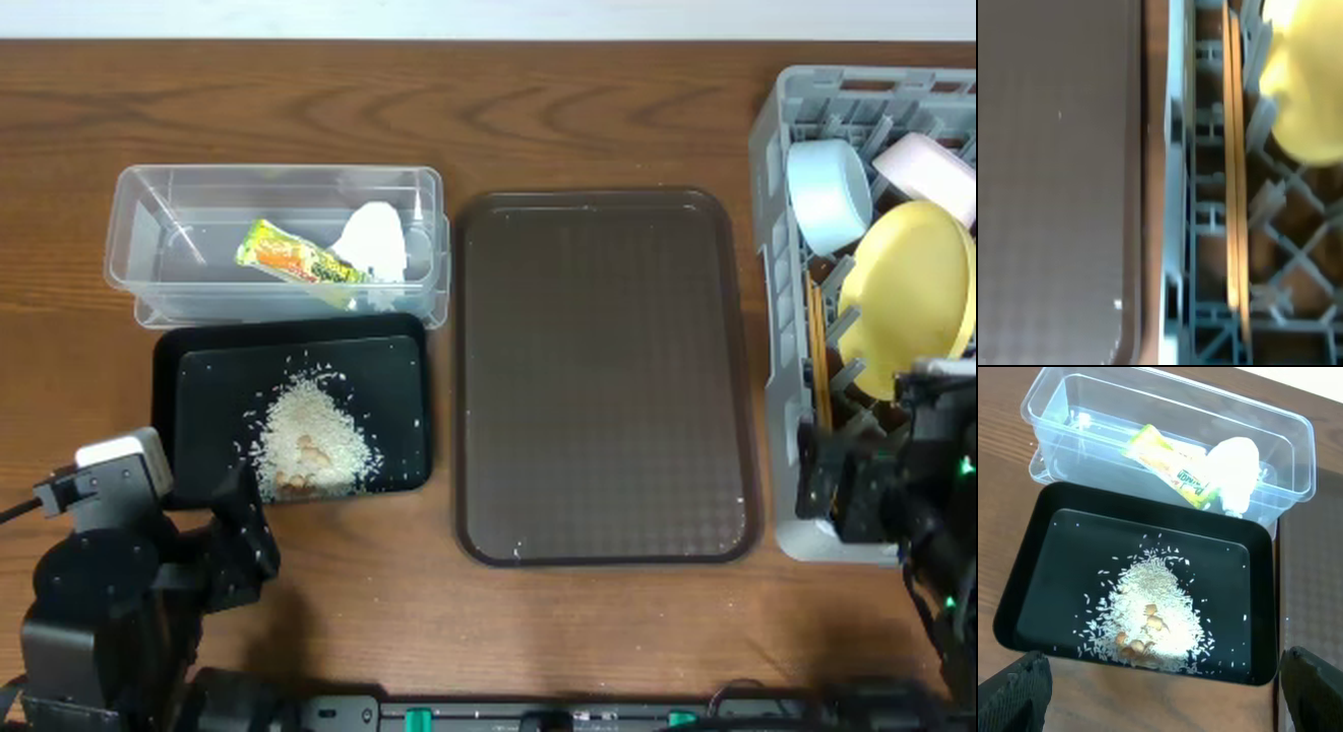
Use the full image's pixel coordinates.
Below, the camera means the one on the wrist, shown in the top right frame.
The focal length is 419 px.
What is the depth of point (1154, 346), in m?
0.279
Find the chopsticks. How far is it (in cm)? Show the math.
Pixel: (1235, 163)
Edges: (1229, 8), (1238, 311)
Size in pixels = √((1238 − 1229)² + (311 − 8)²) = 303 px
Real size ≈ 23.8 cm
Depth = focal length × real size ÷ size in pixels = 419 × 23.8 ÷ 303 = 32.9 cm
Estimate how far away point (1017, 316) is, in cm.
29.2
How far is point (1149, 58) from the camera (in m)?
0.361
